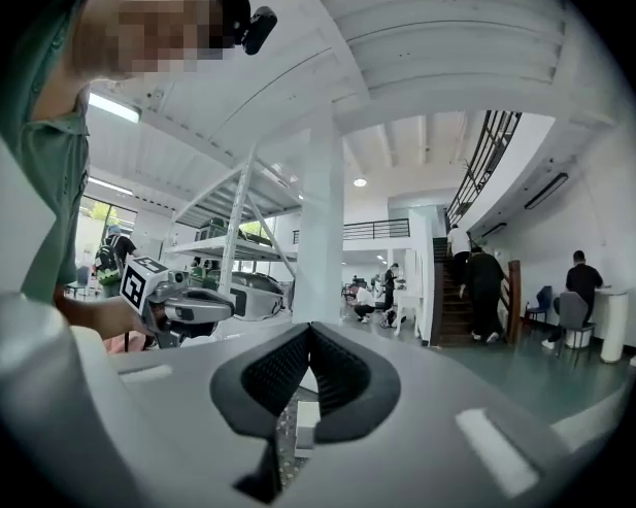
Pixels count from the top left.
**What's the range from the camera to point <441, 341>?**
1.88 m

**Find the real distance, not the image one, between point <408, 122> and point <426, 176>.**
2.41 m

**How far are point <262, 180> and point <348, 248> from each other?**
5.93 m

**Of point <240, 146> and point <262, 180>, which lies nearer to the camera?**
point <262, 180>

